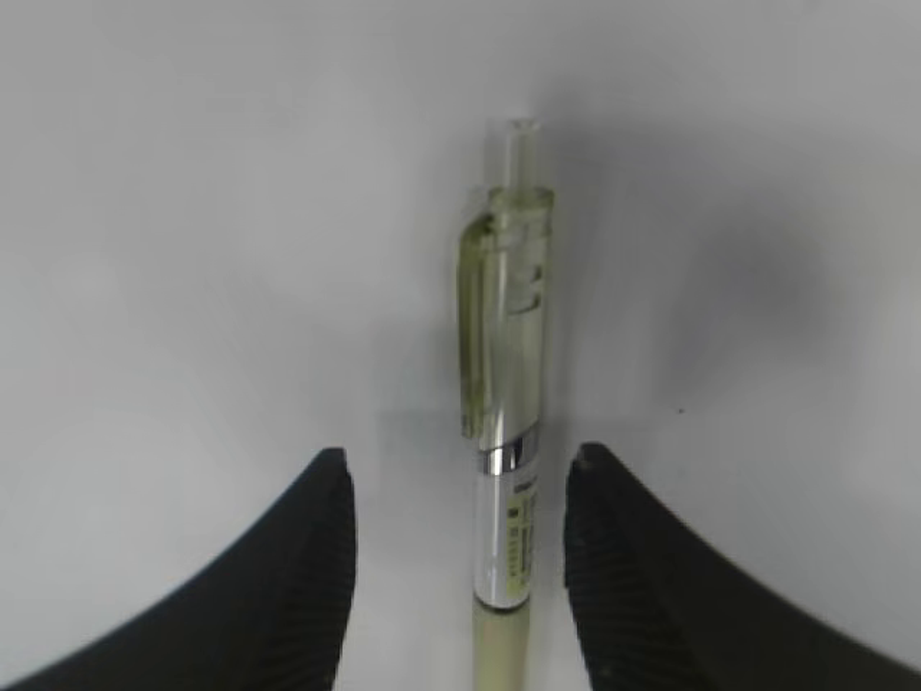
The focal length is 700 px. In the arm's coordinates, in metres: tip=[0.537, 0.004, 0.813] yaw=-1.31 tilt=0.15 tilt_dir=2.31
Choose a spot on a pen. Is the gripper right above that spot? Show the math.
Pen: at (507, 241)
Where the gripper would land: (462, 429)
Gap right in the picture ≈ 0.006 m
Gap up in the picture ≈ 0.038 m
Picture right, in the arm's axes = (cos(yaw), sin(yaw)) = (cos(-1.31), sin(-1.31)) = (0.258, -0.966)
Picture up, in the arm's axes = (-sin(yaw), cos(yaw)) = (0.966, 0.258)
Move = gap right × picture right + gap up × picture up = 0.006 × (0.258, -0.966) + 0.038 × (0.966, 0.258) = (0.038, 0.004) m
Target = tip + move = (0.537, 0.004) + (0.038, 0.004) = (0.575, 0.008) m
Length of the move = √(0.038² + 0.004²) = 0.038 m
Lined up (within 0.02 m)? 0.038 ≥ 0.02, so no
